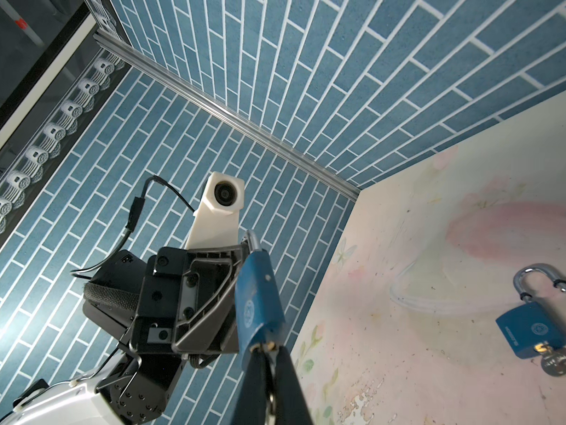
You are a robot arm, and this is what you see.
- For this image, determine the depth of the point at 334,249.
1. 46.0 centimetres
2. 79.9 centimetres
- 2
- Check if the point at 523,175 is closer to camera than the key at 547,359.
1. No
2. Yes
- 1
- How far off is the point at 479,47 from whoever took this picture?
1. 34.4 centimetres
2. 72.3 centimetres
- 1
